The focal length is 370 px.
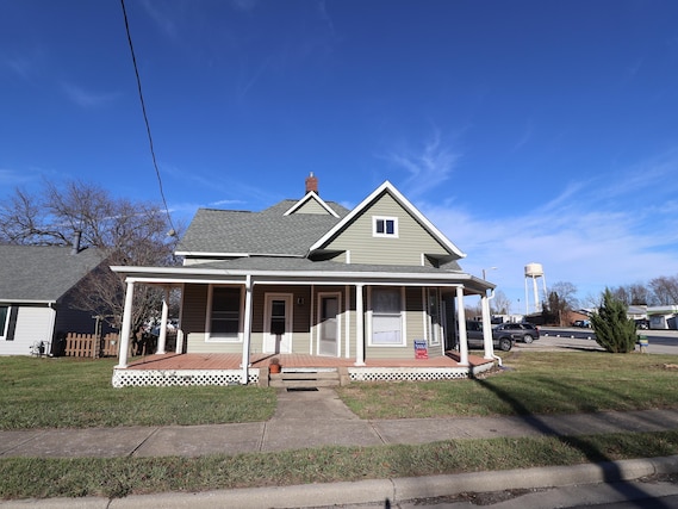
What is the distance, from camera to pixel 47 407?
6.84 metres

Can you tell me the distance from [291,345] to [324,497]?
945 cm

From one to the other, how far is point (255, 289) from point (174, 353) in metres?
3.75

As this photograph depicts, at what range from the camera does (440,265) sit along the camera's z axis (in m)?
15.1

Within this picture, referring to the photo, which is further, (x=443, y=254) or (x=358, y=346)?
(x=443, y=254)

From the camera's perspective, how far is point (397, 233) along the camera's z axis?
13764 millimetres

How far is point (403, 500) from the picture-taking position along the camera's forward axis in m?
4.07

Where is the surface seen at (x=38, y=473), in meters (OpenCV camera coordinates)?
(-3.37, 2.46, 4.02)

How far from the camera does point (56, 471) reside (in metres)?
4.10

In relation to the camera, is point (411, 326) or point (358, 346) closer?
point (358, 346)

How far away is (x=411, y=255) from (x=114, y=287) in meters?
15.8

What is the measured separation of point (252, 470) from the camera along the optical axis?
4.30 metres

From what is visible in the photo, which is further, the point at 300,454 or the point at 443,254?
the point at 443,254

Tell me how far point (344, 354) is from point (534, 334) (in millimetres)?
25178

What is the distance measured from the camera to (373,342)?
12.4 metres

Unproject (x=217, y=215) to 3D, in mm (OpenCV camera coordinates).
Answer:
(-5819, -1866, 17479)

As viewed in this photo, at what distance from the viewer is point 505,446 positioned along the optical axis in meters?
5.26

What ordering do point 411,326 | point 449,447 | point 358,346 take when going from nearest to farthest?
1. point 449,447
2. point 358,346
3. point 411,326

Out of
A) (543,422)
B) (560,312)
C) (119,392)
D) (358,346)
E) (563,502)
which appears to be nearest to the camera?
(563,502)

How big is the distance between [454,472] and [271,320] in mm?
9699

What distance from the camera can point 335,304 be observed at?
12.7 m

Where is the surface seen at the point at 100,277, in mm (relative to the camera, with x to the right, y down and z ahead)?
(-13048, 1251, 19758)

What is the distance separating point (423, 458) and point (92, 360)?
15187 millimetres
